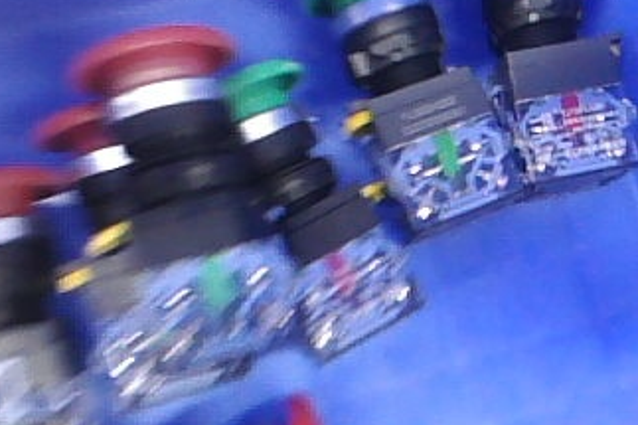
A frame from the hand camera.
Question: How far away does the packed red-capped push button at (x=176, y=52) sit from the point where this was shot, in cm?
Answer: 22.1 centimetres

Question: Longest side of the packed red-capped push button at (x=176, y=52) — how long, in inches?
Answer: 1.4 inches

